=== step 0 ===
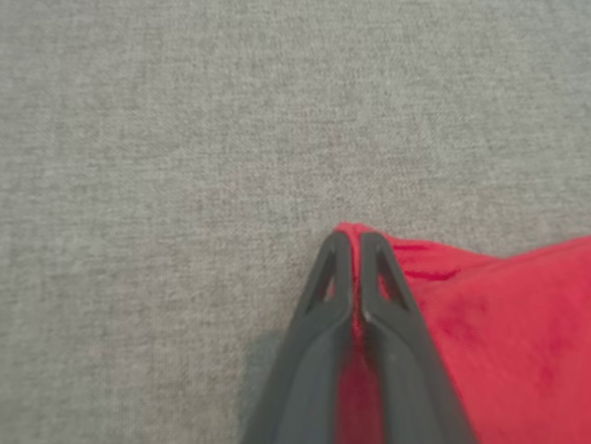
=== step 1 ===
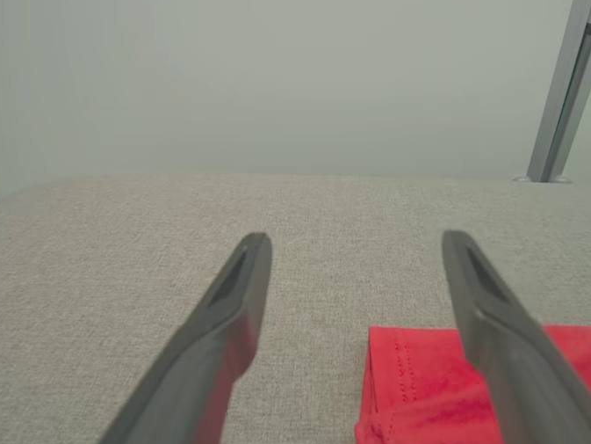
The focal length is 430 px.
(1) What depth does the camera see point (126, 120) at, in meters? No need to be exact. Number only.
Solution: 0.79
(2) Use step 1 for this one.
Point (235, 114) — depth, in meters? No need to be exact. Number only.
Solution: 0.76
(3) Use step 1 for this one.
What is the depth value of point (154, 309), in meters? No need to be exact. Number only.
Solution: 0.27
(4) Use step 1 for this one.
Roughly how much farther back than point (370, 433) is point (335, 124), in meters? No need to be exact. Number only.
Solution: 0.57
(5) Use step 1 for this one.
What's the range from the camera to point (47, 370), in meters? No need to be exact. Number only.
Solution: 0.24
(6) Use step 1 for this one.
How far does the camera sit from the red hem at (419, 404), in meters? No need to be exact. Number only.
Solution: 0.18
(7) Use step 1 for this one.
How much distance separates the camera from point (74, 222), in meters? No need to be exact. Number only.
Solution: 0.38
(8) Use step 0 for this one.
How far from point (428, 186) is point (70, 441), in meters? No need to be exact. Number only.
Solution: 0.10
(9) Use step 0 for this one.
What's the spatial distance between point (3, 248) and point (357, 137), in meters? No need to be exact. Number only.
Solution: 0.09
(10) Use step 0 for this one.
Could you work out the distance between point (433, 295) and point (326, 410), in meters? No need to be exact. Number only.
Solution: 0.04
